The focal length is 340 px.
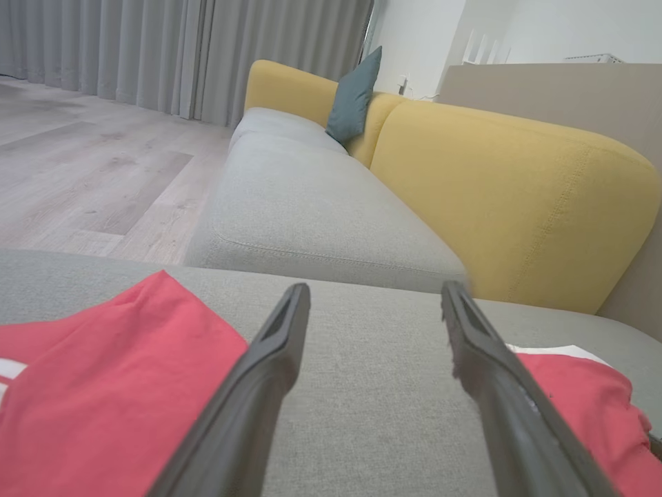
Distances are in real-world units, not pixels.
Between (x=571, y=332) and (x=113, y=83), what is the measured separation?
3.88 metres

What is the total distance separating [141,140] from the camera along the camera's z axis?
7.453ft

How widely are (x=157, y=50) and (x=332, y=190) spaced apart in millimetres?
3140

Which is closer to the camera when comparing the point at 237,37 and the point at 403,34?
the point at 403,34

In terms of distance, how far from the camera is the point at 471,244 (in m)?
0.78

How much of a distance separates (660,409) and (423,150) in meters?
0.96

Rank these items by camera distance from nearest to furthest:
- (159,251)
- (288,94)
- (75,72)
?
1. (159,251)
2. (288,94)
3. (75,72)

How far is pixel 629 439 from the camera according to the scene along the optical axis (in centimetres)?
21.5

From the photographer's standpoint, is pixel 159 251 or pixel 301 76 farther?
pixel 301 76

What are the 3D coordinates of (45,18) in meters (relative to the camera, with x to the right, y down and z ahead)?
(-2.303, -1.853, 2.918)

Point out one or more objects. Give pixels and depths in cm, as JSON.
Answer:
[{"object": "teal pillow", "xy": [352, 97], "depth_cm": 178.7}, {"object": "garment", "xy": [84, 386], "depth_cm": 19.2}, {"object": "wooden floor", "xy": [36, 159], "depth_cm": 157.4}, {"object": "yellow backrest", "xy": [518, 201], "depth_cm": 66.8}]

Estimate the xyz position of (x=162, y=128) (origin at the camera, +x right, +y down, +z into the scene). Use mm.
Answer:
(-1254, -897, 2711)

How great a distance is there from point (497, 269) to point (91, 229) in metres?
1.21

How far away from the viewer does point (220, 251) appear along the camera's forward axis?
57.4 cm

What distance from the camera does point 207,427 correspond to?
0.06m

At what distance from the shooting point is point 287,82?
2.65m

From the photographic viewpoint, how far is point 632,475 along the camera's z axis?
197 mm

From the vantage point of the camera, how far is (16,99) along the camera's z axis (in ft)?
7.87
